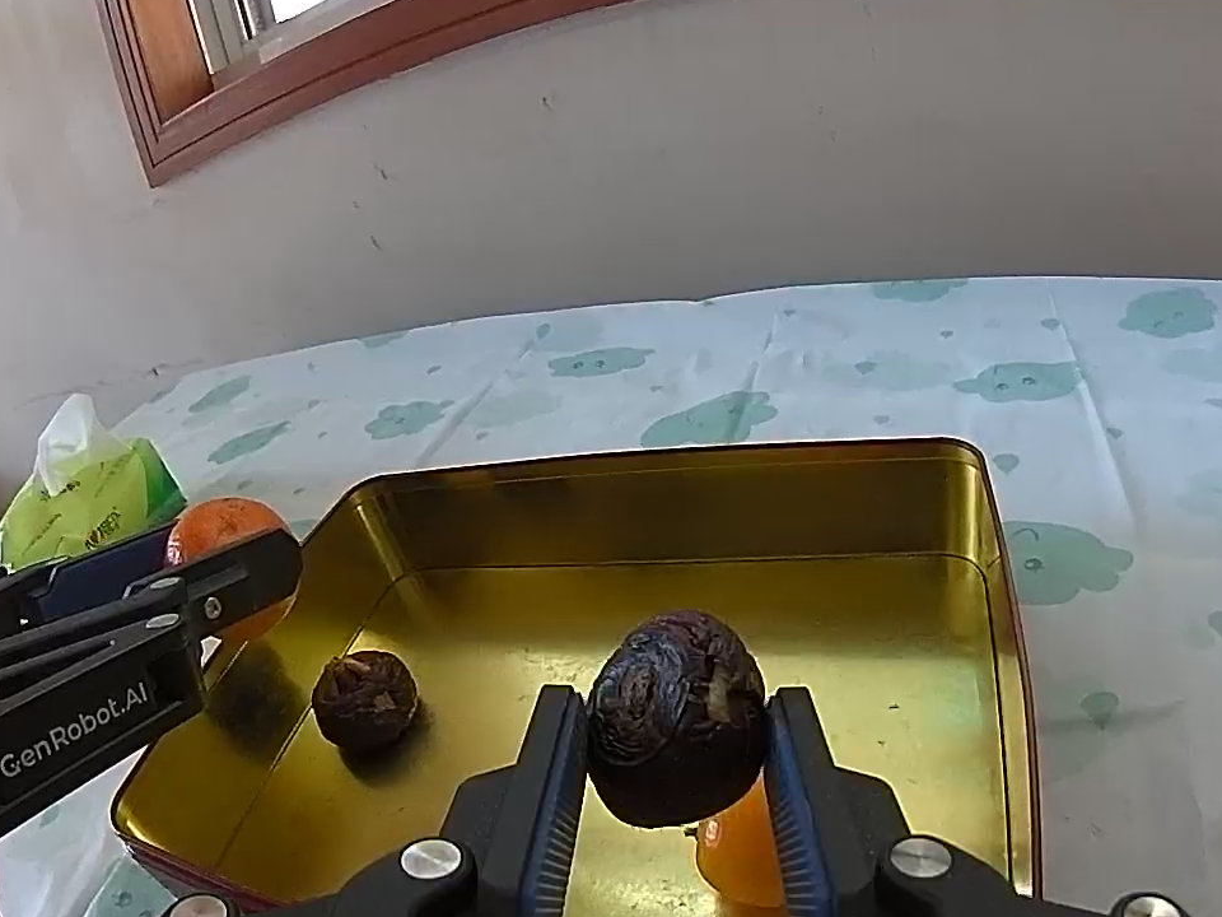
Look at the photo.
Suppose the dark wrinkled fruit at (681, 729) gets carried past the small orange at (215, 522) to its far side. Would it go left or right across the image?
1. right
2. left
2
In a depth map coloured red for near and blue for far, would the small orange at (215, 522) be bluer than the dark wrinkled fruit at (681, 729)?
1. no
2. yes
2
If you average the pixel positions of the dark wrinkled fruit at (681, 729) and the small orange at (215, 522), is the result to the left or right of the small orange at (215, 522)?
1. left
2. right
2
